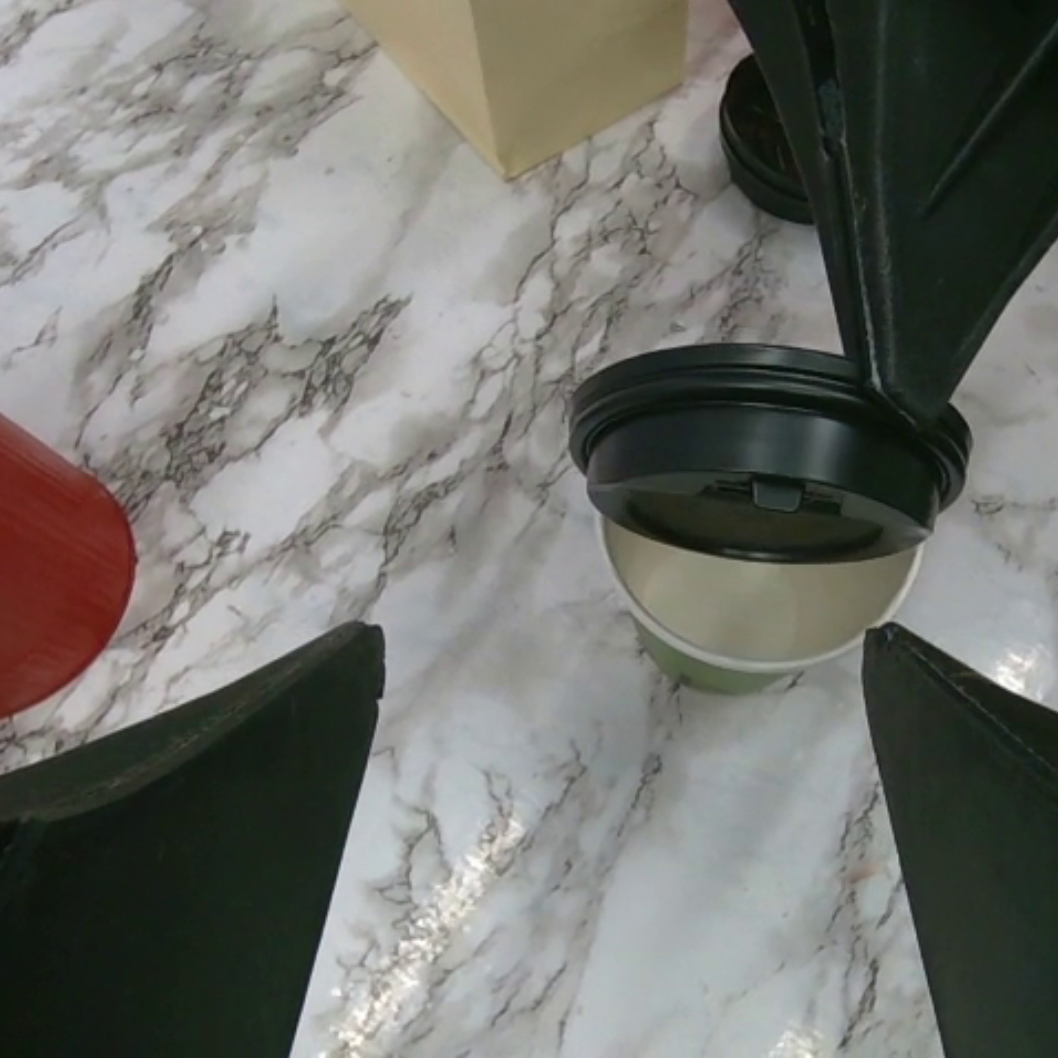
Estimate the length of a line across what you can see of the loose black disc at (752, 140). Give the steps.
Real size ≈ 6.7 cm
Edges: (730, 74), (778, 217)
Size in pixels = √((778 − 730)² + (217 − 74)²) = 151 px
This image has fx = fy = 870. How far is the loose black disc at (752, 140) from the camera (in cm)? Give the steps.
Depth = focal length × real size / size in pixels = 870 × 6.7 / 151 = 38.6 cm
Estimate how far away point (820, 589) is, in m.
0.228
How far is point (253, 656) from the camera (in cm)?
32.1
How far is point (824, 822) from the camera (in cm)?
31.1
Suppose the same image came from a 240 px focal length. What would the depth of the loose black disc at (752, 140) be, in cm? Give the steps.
Depth = focal length × real size / size in pixels = 240 × 6.7 / 151 = 10.6 cm
